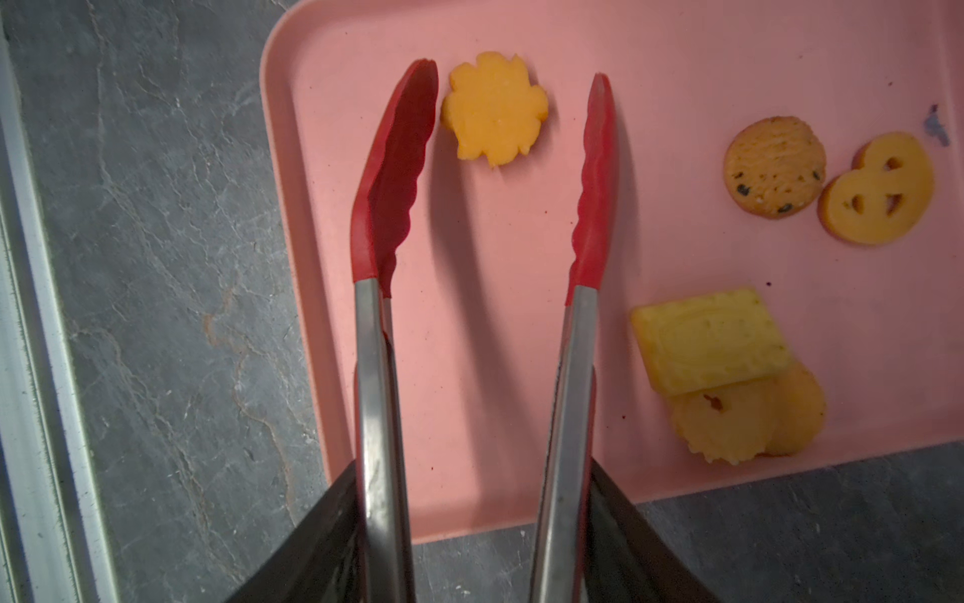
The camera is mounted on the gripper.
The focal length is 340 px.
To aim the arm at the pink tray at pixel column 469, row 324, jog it 3 millimetres left and 7 millimetres up.
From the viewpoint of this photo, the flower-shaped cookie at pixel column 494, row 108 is 141 millimetres away.
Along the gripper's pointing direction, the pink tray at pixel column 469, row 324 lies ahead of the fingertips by 69 millimetres.
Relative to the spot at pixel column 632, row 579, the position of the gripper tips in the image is higher.
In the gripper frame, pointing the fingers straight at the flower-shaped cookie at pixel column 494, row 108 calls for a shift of 7 millimetres right and 89 millimetres up.
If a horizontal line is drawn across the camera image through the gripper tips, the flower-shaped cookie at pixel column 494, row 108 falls above it.
